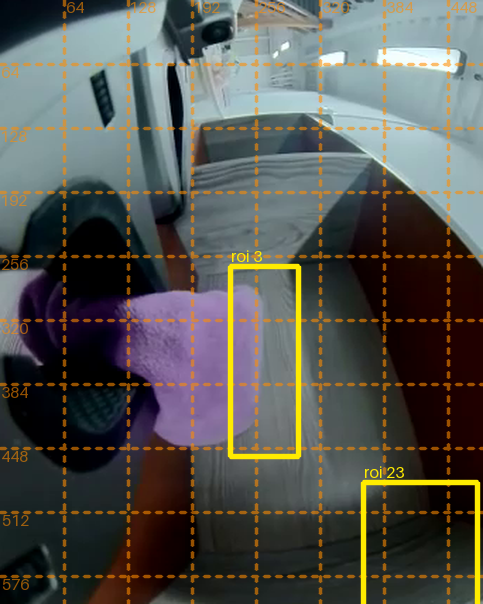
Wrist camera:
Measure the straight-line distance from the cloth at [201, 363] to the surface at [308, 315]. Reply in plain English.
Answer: Just about 16.9 centimeters.
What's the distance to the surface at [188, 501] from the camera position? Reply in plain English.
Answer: Roughly 13.5 centimeters from the viewpoint.
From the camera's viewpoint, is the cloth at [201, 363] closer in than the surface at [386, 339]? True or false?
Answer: True
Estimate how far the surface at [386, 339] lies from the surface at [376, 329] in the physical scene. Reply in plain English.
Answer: Around 1.7 centimeters, point to point.
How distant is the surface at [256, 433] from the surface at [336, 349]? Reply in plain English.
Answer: Roughly 11.3 centimeters.
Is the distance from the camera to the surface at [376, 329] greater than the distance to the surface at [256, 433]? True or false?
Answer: True
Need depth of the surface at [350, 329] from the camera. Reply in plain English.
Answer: Estimated at 20.4 centimeters.
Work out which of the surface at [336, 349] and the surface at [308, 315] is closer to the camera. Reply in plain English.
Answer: The surface at [336, 349], it seems.
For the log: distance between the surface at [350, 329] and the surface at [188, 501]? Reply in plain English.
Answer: The distance is about 22.7 centimeters.
